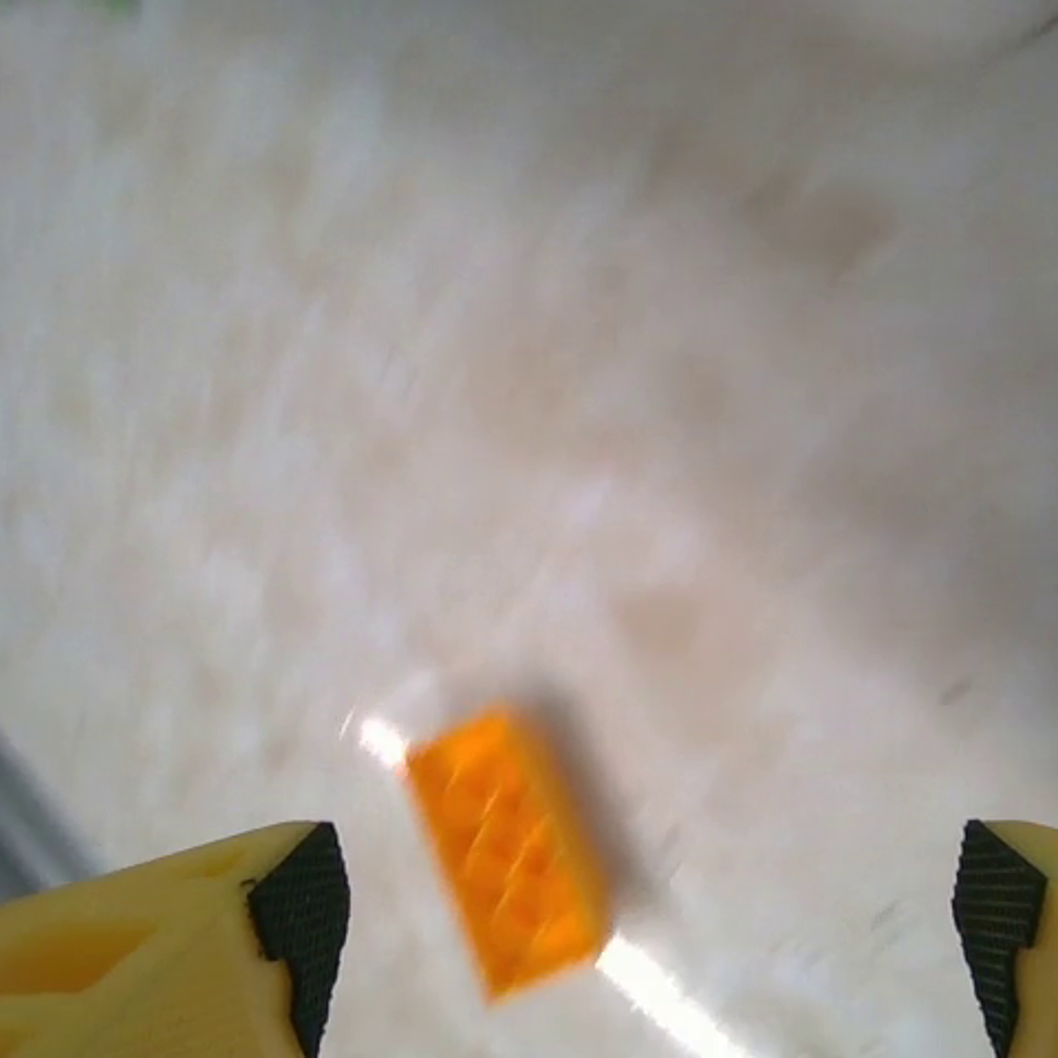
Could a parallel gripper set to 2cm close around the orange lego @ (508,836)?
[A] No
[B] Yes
A
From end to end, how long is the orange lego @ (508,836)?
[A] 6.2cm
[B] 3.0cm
A
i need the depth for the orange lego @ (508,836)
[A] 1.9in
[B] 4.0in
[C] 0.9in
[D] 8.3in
D
